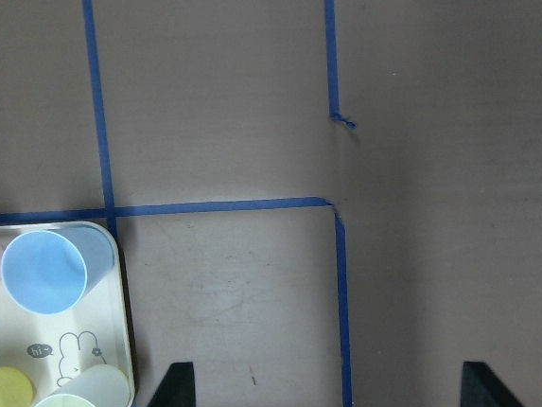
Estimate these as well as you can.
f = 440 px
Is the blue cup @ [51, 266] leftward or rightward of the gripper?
Left.
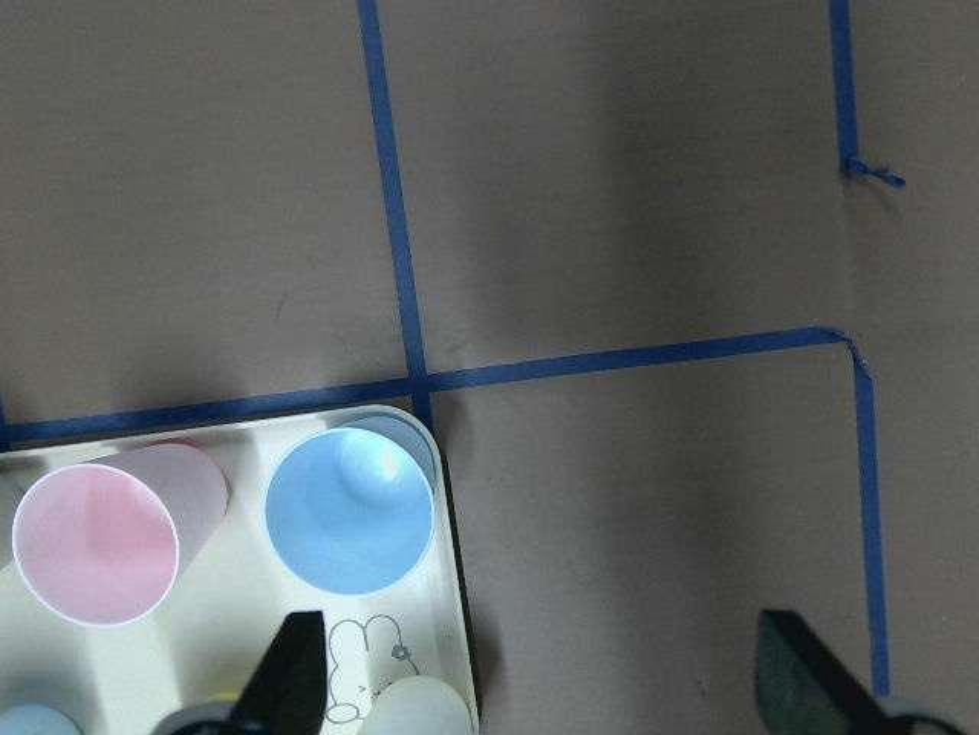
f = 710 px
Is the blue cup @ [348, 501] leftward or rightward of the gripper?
Left.
